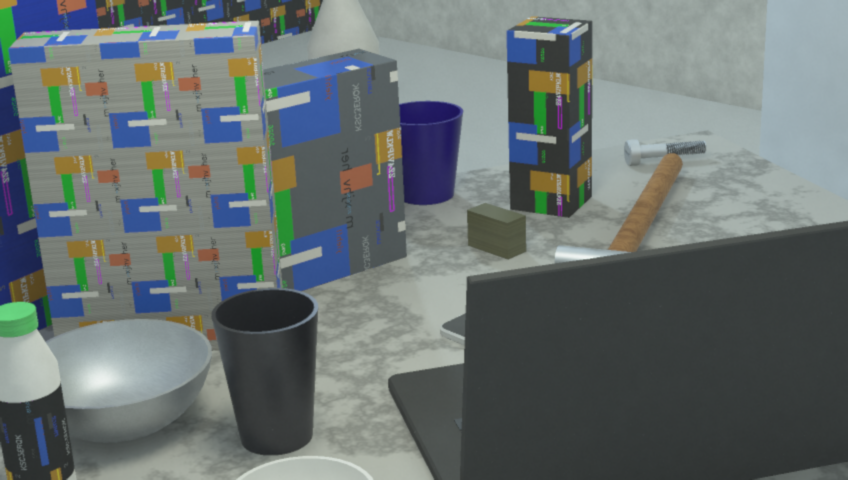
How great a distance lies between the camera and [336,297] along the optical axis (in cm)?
130.4

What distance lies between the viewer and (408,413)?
1.068m

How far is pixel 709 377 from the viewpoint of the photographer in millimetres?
914

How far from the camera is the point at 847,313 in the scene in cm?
91.5

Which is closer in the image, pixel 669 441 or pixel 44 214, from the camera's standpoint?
pixel 669 441

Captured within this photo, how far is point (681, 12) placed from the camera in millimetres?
4637

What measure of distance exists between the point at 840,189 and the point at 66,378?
952 mm

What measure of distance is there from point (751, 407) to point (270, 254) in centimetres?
43.9

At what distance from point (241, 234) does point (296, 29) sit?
471.3cm

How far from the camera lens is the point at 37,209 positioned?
115.3 centimetres

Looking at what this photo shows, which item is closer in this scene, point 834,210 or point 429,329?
point 429,329

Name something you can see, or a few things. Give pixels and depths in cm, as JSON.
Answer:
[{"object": "cup", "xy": [270, 366], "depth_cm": 100.3}, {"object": "box", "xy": [550, 115], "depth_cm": 143.3}]

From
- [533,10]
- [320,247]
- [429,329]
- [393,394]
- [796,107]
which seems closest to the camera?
[393,394]

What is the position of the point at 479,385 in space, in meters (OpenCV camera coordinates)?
(0.035, 0.091, 0.864)

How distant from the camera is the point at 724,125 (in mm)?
4411

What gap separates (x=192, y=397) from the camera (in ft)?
3.483

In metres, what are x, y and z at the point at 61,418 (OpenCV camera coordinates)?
(-0.258, 0.127, 0.980)

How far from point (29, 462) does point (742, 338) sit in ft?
1.646
